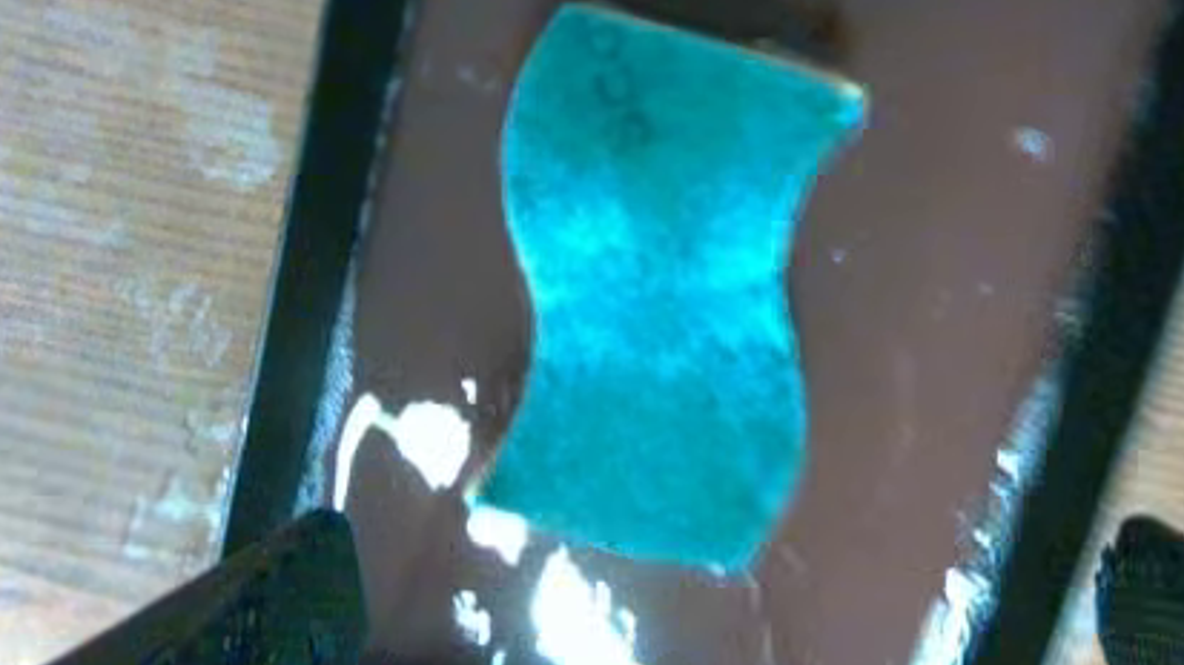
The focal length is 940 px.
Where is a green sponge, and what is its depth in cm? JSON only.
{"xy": [672, 136], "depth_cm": 19.5}
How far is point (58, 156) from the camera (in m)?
0.213
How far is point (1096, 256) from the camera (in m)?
0.235
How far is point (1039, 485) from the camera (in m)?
0.238
